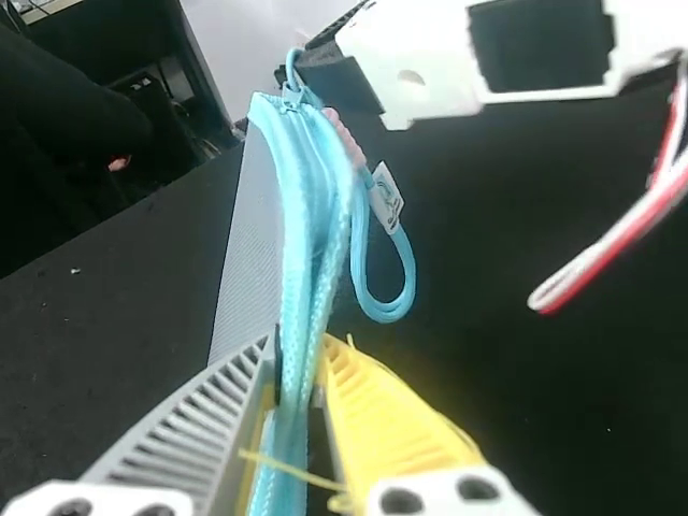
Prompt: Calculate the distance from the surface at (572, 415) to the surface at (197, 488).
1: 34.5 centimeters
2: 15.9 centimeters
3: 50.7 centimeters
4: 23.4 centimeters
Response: 4

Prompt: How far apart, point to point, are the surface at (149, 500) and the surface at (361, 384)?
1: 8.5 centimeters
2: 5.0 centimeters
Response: 2

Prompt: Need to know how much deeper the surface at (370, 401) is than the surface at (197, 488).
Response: 2.4 centimeters

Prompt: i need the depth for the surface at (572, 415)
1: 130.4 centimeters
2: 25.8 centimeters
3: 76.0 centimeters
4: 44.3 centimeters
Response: 2

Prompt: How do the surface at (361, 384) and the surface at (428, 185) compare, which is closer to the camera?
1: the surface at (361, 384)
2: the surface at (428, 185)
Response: 1

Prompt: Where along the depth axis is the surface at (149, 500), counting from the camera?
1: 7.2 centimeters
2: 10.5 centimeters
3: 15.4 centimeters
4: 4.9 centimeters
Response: 1

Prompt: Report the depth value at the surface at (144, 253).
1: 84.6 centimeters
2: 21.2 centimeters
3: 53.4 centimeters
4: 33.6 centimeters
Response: 3

